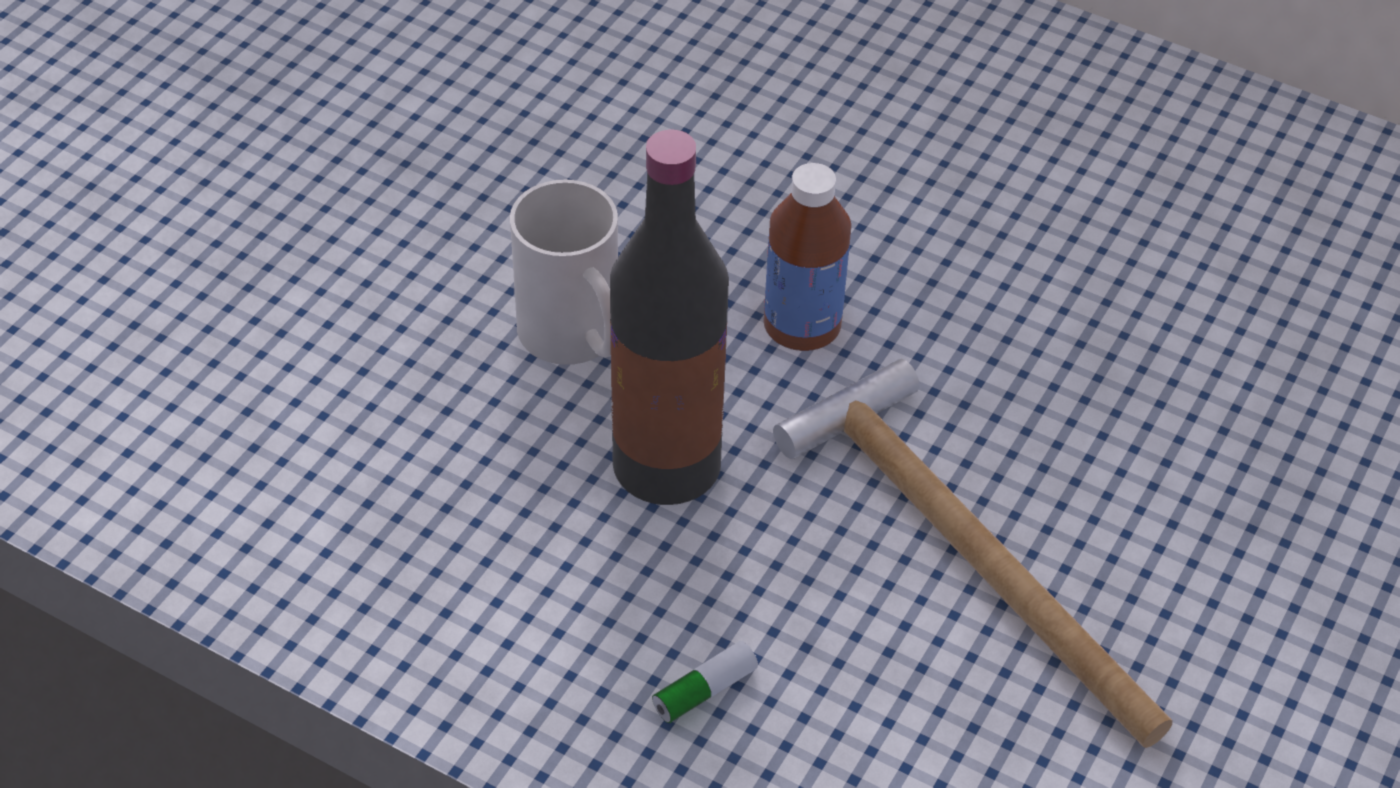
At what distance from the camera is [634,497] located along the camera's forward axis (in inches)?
60.83

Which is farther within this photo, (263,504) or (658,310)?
(263,504)

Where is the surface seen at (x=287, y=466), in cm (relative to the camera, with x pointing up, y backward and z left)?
(-5.0, -155.7, 28.7)

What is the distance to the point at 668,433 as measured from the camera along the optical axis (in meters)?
1.482

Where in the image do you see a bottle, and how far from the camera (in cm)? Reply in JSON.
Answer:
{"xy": [668, 338], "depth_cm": 141.1}

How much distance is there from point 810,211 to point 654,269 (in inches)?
7.84

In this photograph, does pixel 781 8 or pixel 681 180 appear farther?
pixel 781 8

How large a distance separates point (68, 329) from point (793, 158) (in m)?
0.569

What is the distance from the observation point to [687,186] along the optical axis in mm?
1348

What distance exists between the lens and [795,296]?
5.229ft

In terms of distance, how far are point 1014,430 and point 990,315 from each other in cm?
11.1

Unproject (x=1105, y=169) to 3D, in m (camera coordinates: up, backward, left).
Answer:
(0.177, -1.767, -0.320)

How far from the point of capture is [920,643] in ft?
4.826

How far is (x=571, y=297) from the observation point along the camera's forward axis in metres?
1.569

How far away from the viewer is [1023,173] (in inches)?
69.39

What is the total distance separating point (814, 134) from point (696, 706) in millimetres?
550

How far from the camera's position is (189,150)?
1.761 meters
